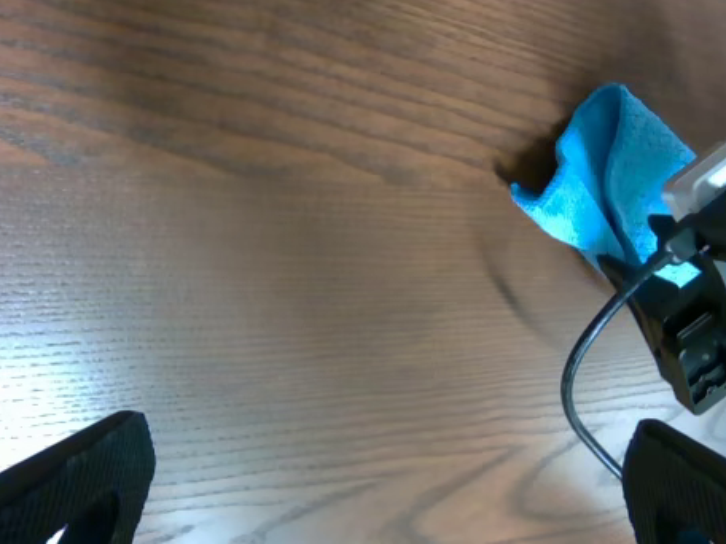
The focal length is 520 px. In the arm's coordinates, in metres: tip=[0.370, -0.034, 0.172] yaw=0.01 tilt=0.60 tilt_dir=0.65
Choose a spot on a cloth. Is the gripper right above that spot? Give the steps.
Cloth: pixel (623, 153)
Spot straight below the gripper: (205, 287)
Gap right in the picture: about 0.262 m
Gap up in the picture: about 0.076 m
Picture right, in the arm's axes = (cos(yaw), sin(yaw)) = (cos(0.01), sin(0.01)) = (1.000, 0.010)
Picture up, in the arm's axes = (-sin(yaw), cos(yaw)) = (-0.010, 1.000)
Move = gap right * picture right + gap up * picture up = 0.262 * (1.000, 0.010) + 0.076 * (-0.010, 1.000) = (0.261, 0.079) m
New position = tip + move = (0.370, -0.034) + (0.261, 0.079) = (0.631, 0.045) m
Length of the move = sqrt(0.261^2 + 0.079^2) = 0.273 m
Lined up (within 0.02 m)? 0.273 >= 0.02, so no
